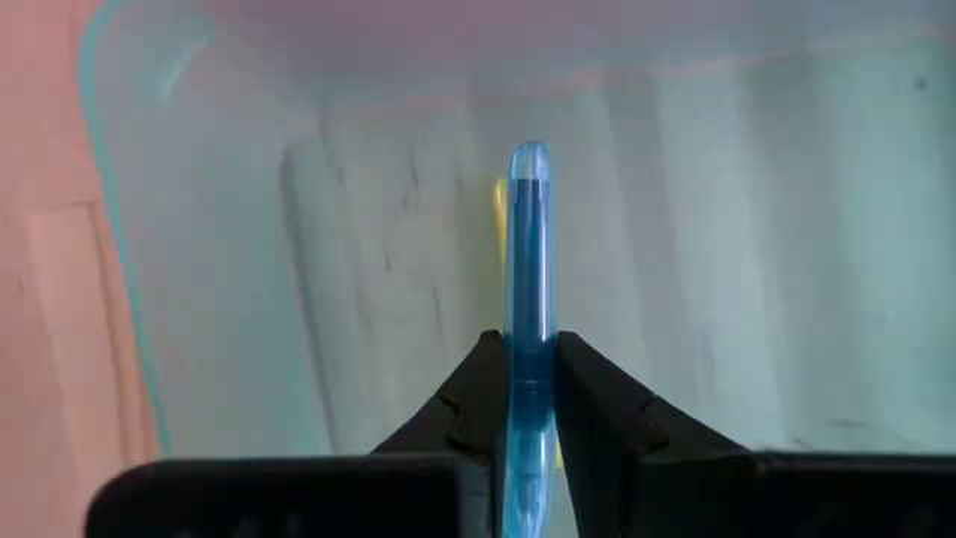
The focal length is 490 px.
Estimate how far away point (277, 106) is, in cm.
14.5
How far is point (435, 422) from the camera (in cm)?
6.6
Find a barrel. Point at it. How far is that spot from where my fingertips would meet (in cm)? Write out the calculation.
Where the fingertips would meet: pixel (534, 351), depth ~ 10.9 cm
Barrel: pixel (526, 351), depth ~ 10.0 cm
Ahead = object depth - fingertip depth = 10.0 - 10.9 = -0.9 cm
Right of the fingertips ~ -0.3 cm
Down from the fingertips ~ -0.1 cm
Distance = sqrt(ahead**2 + right**2 + down**2) = sqrt((-0.9)**2 + (-0.3)**2 + (-0.1)**2) = 1.0 cm
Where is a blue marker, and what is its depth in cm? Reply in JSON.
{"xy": [529, 256], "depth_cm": 10.4}
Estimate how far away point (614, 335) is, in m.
0.16
